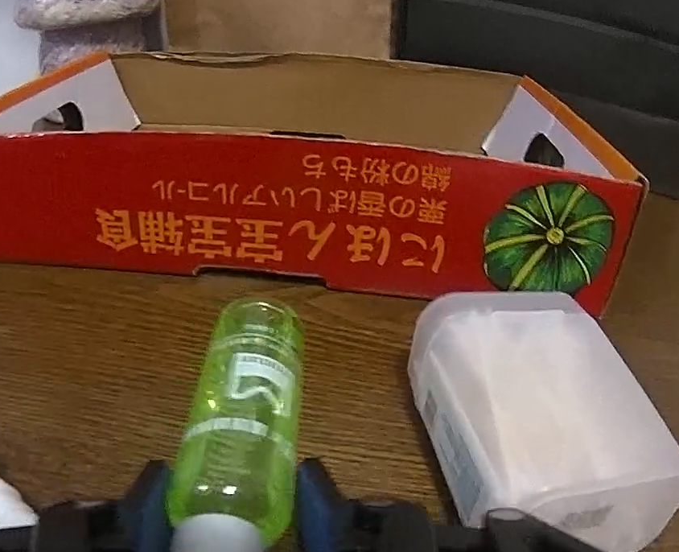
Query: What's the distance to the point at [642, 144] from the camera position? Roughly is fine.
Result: 17 in
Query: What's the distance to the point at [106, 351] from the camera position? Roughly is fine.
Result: 9 in
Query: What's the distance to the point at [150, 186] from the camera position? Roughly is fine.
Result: 10 in
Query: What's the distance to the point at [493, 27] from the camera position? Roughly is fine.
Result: 17 in
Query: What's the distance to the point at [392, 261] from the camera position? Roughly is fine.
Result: 10 in
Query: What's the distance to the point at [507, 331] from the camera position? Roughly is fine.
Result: 7 in
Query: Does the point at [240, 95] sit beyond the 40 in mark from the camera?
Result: no
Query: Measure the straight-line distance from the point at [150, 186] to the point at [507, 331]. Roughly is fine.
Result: 6 in
